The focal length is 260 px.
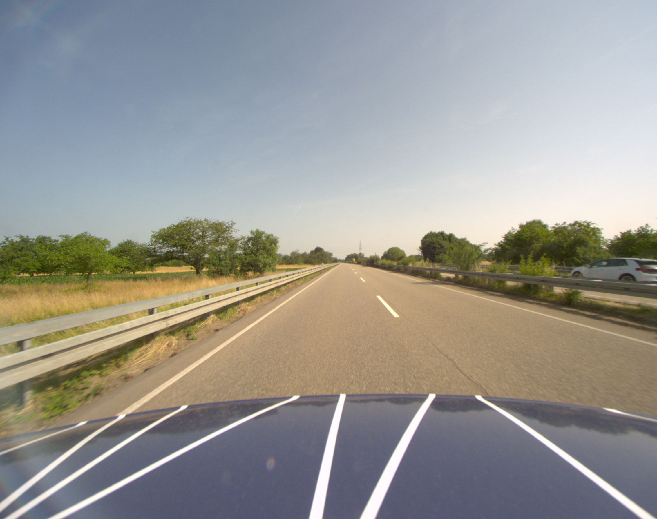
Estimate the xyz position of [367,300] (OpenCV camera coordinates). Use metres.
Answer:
(1.62, 1.66, 10.61)

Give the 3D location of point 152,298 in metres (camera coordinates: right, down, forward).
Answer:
(-11.05, 2.45, 17.34)

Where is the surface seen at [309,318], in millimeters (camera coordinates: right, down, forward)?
(-522, 1736, 7737)

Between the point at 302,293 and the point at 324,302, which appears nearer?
the point at 324,302

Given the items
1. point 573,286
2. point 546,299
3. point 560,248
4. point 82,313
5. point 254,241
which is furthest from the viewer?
point 254,241

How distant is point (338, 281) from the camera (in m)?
21.1

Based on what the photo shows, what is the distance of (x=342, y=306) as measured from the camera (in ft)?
31.4

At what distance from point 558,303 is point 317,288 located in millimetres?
11414

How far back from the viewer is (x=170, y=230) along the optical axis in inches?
1412

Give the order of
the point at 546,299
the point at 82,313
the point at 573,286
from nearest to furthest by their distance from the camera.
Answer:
the point at 573,286 < the point at 546,299 < the point at 82,313

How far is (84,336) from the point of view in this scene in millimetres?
3823

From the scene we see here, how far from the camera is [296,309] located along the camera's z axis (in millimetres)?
9329

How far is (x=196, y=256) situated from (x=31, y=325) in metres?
32.0

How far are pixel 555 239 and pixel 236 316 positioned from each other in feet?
133

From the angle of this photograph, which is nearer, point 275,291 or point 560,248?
point 275,291

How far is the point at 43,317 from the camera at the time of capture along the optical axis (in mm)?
10867

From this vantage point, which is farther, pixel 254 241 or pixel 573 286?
pixel 254 241

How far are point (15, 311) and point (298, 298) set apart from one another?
10102 mm

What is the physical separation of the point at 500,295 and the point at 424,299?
3.57 metres

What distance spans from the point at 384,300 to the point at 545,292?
5.63m

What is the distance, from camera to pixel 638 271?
39.3 feet

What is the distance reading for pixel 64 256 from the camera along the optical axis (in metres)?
23.7

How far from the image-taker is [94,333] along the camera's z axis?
3.96 meters
